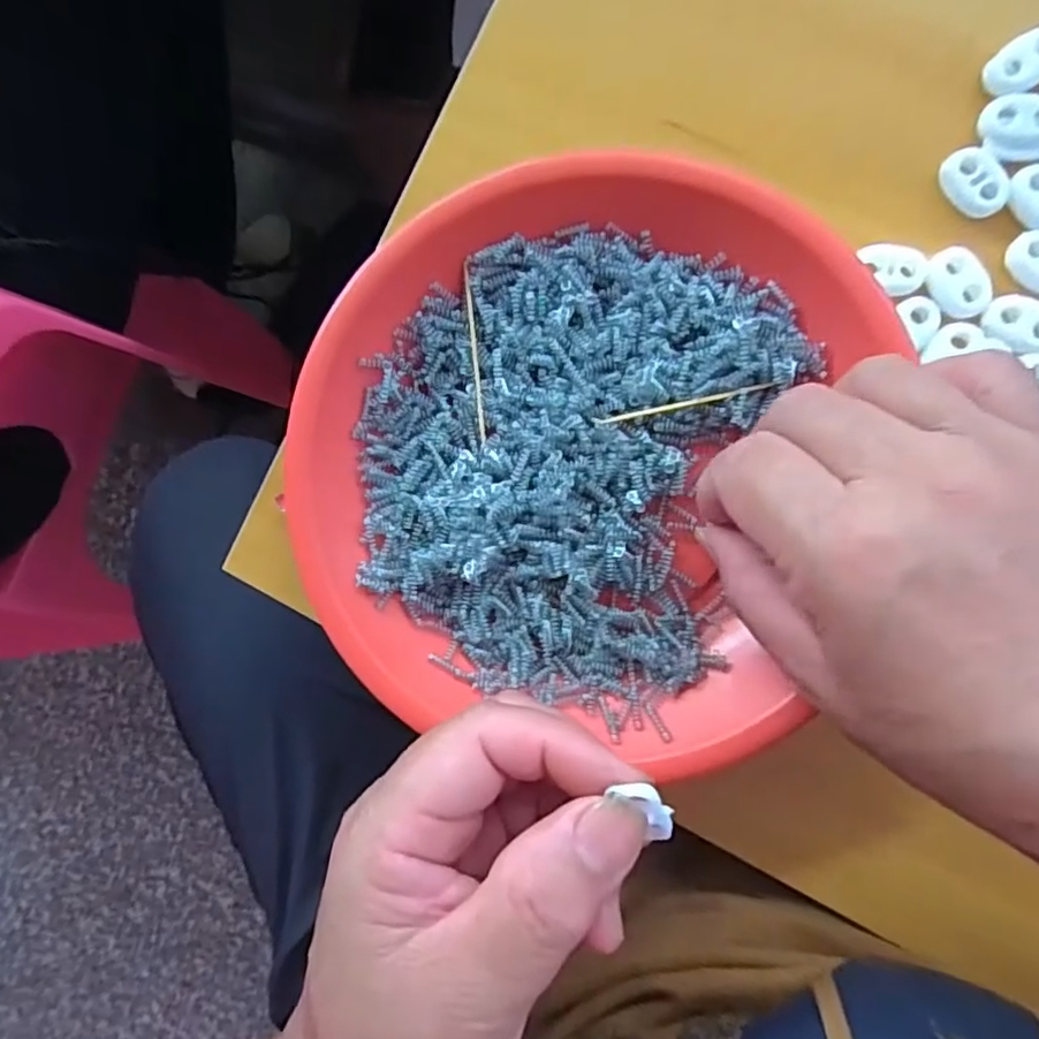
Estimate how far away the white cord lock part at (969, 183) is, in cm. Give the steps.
Opposite edges: (973, 146), (973, 219)
True span: about 2.3 cm
Span in the image = 219 - 146 = 73 px
Focal length: about 690 px
Depth = focal length * true span / span in the image = 690 * 2.3 / 73 = 21.7 cm
